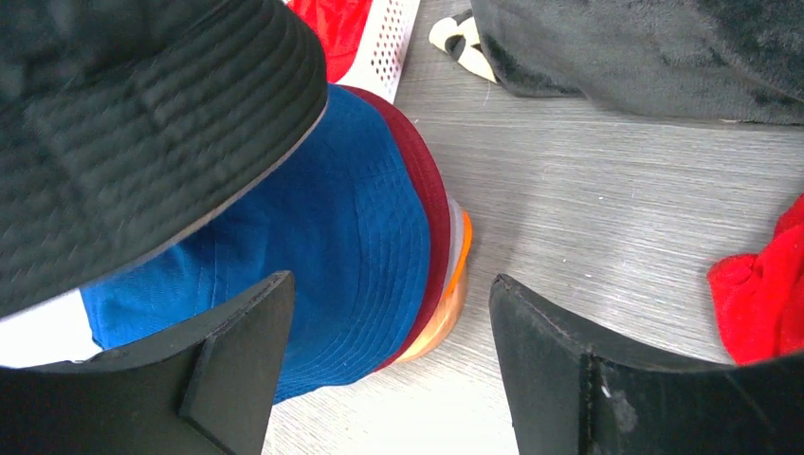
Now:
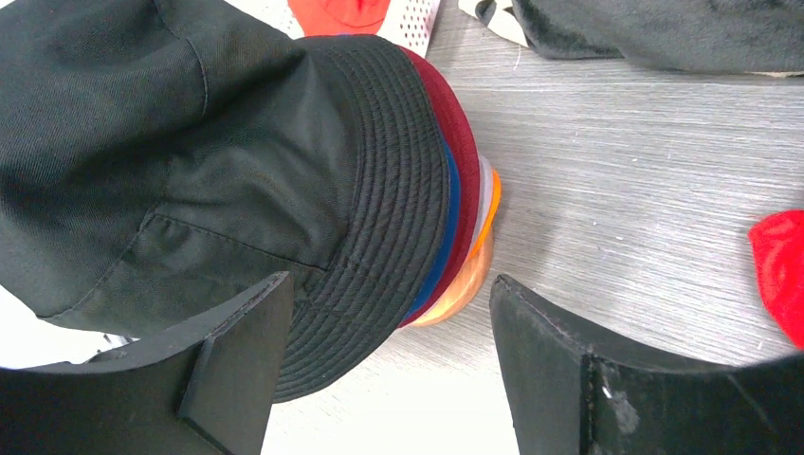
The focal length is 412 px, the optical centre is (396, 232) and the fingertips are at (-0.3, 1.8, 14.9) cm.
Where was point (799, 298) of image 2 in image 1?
[755, 340]
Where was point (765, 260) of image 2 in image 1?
[723, 302]
